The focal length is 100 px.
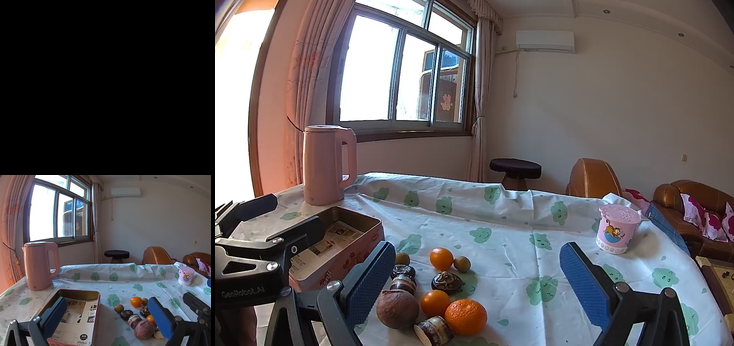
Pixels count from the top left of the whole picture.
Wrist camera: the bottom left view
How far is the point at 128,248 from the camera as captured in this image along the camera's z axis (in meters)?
2.566

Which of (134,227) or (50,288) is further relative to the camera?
(134,227)

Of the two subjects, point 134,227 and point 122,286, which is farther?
point 134,227

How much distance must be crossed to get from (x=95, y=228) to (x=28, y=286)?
7.271 feet

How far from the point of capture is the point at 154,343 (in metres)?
0.140

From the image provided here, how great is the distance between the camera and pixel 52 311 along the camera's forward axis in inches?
2.99

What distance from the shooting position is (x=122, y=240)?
2566 millimetres

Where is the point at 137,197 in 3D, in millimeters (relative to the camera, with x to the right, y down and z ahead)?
(847, -1759, 2165)

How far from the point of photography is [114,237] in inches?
102.54

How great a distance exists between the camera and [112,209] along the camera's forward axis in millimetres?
2451

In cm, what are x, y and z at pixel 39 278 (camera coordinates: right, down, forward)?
(-30.0, 7.5, 36.3)

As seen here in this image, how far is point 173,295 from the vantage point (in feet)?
1.026

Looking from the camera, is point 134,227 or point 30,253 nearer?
point 30,253

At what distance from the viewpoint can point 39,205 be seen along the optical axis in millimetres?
983

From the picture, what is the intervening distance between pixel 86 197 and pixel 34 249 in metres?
2.451

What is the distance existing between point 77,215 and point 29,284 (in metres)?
1.973

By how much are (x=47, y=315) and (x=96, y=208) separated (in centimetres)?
251.3
